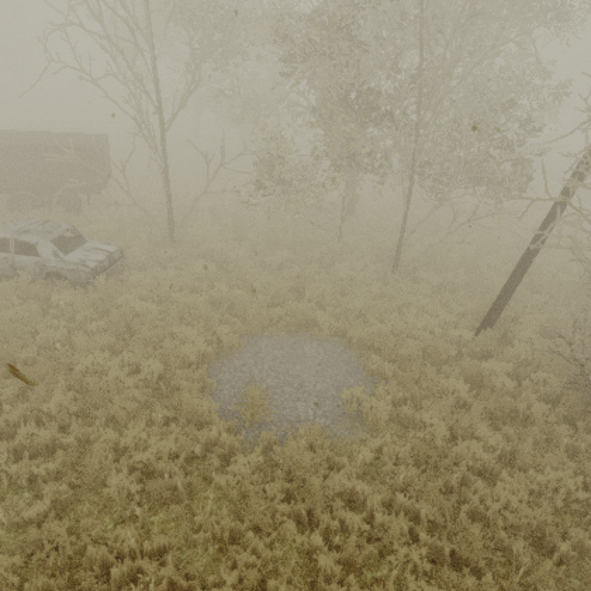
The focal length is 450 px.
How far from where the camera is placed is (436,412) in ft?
25.8

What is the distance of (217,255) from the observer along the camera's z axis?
13.5 m

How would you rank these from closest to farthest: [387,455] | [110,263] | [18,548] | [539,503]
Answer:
[18,548] → [539,503] → [387,455] → [110,263]

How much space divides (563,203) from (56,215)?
1476 centimetres

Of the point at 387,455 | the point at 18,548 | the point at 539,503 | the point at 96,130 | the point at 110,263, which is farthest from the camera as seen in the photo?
the point at 96,130

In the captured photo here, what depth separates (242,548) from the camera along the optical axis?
5992mm

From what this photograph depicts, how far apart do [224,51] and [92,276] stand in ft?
30.7

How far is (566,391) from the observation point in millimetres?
8850

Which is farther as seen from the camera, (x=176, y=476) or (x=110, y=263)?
(x=110, y=263)

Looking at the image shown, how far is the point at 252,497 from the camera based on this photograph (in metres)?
6.10

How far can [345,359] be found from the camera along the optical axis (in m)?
10.00

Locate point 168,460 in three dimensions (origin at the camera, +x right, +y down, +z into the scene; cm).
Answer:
(-195, 254, 705)

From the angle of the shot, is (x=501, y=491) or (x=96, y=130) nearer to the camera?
(x=501, y=491)

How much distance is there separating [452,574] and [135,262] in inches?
422

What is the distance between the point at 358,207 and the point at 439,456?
1285 cm

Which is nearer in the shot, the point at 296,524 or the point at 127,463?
the point at 296,524

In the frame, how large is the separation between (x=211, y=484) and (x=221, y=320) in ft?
15.0

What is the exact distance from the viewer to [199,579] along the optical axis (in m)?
5.69

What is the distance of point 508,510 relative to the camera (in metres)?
6.50

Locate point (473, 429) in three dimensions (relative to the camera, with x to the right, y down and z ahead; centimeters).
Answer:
(309, 232, 772)

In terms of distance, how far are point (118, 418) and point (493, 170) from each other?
12.5 metres

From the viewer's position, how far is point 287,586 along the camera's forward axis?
16.8ft
